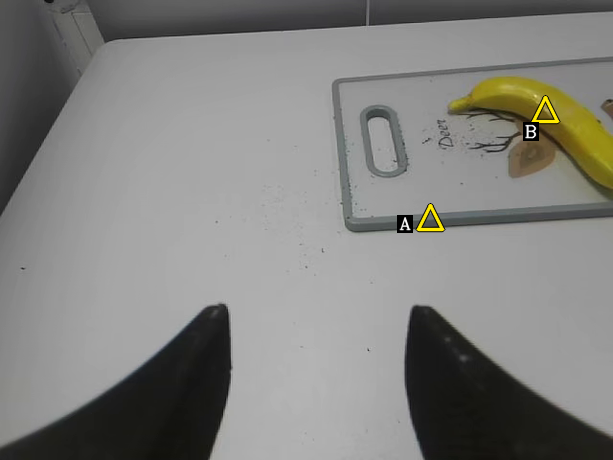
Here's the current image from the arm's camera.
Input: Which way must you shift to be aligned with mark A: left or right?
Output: Right.
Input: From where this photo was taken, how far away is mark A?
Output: Approximately 41.8 cm.
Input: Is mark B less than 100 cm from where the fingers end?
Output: Yes.
